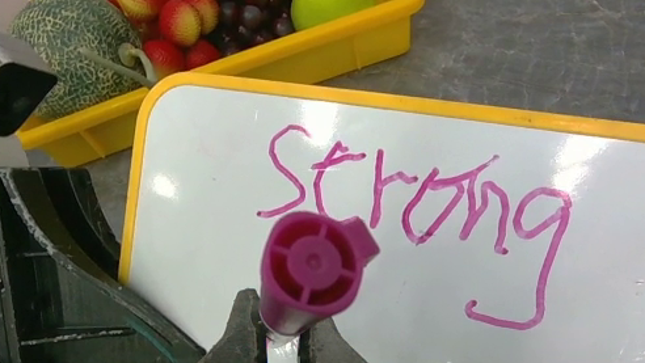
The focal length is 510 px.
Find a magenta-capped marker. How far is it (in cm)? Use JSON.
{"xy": [316, 256], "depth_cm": 7.0}
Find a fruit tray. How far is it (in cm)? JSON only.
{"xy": [323, 53], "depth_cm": 42.7}
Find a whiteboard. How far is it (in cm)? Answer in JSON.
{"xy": [544, 269], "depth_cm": 17.9}
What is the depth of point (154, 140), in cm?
23.5
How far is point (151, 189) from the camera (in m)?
0.238
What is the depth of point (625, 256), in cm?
16.9
